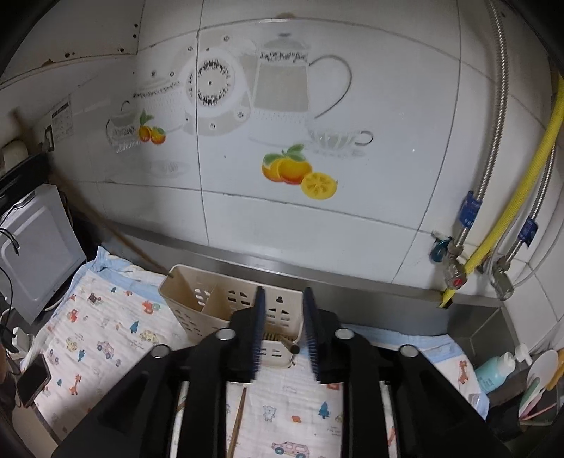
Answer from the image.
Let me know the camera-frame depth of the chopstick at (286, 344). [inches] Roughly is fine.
10 in.
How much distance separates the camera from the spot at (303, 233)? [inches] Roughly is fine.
13 in.
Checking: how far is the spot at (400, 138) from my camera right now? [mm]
206 mm.
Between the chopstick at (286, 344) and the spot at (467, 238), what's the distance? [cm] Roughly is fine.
31 cm.
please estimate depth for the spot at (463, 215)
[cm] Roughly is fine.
21 cm.
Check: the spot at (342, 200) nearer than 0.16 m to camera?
No.
